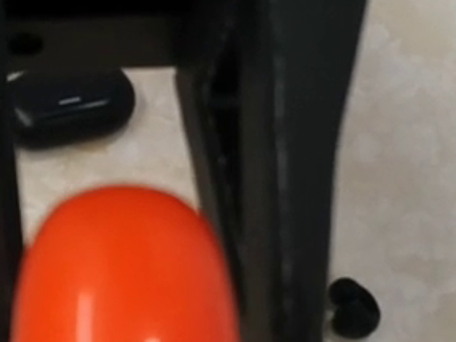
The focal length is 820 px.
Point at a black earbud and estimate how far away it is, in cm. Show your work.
Position in the image: (358, 313)
Opposite edges: (351, 280), (358, 339)
Span in the image = sqrt((358 - 351)^2 + (339 - 280)^2) = 59 px
Actual span: about 2.5 cm
Depth = focal length * actual span / span in the image = 820 * 2.5 / 59 = 34.7 cm
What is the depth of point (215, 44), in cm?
13.5
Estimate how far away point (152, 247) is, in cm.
7.1
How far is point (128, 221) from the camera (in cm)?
7.3
